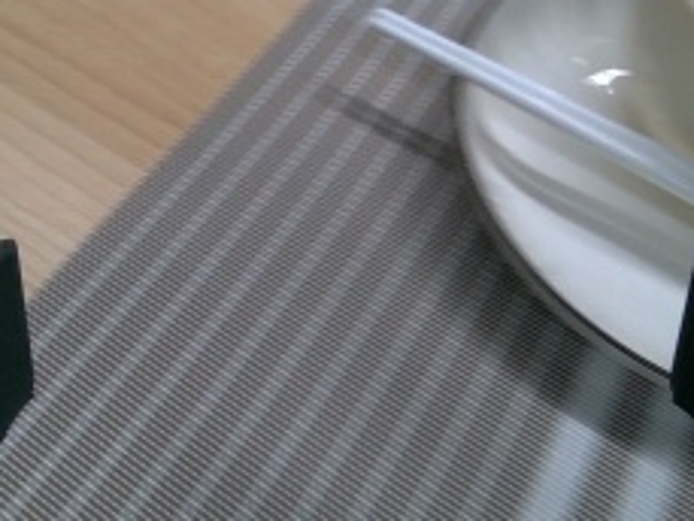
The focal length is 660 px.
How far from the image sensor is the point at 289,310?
8.07 inches

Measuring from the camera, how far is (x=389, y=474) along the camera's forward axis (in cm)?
18.7

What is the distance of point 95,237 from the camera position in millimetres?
206

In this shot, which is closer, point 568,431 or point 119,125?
point 568,431

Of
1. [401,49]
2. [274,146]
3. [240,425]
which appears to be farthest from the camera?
[401,49]

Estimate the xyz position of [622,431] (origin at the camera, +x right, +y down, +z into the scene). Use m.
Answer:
(0.080, 0.050, 0.203)

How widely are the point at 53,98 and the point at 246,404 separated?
0.133 meters

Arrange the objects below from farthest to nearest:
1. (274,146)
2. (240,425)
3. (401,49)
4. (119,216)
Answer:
(401,49) → (274,146) → (119,216) → (240,425)

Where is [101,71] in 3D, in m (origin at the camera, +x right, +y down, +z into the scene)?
(-0.092, -0.071, 0.237)

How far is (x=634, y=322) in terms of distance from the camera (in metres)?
0.209

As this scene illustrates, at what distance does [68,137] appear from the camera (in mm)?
222

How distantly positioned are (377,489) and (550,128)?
140 millimetres

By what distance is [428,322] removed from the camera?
0.210 m

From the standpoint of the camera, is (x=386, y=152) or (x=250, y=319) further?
(x=386, y=152)

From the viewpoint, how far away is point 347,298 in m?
0.209

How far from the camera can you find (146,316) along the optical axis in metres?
0.197

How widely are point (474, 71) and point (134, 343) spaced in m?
0.139

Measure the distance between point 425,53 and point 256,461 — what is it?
0.142m

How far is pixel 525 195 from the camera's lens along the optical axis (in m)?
0.227

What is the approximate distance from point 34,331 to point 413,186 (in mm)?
132

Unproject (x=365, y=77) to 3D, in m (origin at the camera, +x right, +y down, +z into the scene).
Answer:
(0.007, -0.071, 0.253)

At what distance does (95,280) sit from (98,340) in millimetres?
20

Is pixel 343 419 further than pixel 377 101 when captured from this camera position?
No
